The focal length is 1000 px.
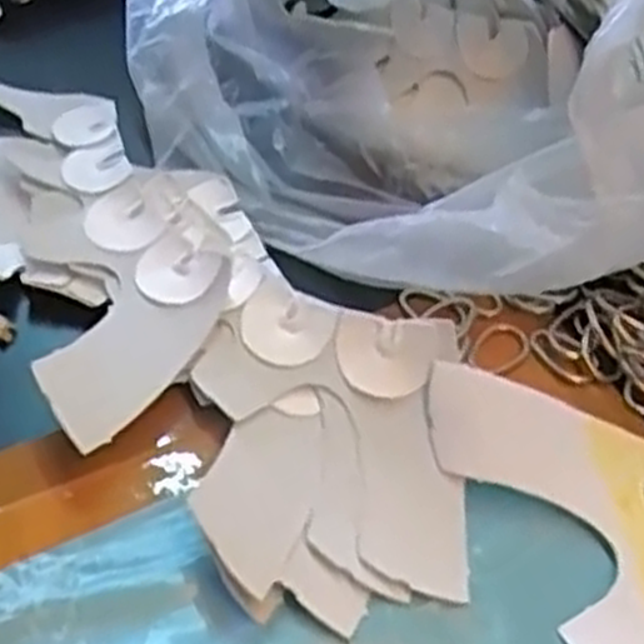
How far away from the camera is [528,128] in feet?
1.310

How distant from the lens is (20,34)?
1.634 ft

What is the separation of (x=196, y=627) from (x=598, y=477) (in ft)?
0.470

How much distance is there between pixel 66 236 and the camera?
400 mm

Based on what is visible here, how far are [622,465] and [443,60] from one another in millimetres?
219

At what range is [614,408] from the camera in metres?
0.380

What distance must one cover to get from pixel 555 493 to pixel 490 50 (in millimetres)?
219

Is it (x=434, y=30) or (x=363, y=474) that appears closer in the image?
(x=363, y=474)

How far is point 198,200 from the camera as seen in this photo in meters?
0.415

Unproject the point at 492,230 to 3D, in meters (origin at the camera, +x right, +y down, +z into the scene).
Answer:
(0.063, -0.034, 0.370)

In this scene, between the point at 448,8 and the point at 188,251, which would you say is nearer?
the point at 188,251

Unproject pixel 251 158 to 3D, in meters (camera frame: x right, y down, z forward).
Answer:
(-0.030, -0.070, 0.428)

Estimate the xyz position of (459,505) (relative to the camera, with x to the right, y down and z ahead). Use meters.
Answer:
(0.046, 0.061, 0.337)

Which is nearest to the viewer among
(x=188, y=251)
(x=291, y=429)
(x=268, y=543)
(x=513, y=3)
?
(x=268, y=543)

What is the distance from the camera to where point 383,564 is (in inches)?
12.69

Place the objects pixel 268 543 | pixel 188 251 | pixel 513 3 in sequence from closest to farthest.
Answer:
pixel 268 543
pixel 188 251
pixel 513 3

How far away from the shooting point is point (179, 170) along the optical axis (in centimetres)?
42.9

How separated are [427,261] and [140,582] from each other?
151mm

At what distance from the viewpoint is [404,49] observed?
19.23 inches

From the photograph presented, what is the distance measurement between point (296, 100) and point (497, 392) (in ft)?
0.593

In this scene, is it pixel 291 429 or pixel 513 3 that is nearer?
pixel 291 429

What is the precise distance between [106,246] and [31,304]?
0.117ft

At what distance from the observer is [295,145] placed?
448 mm
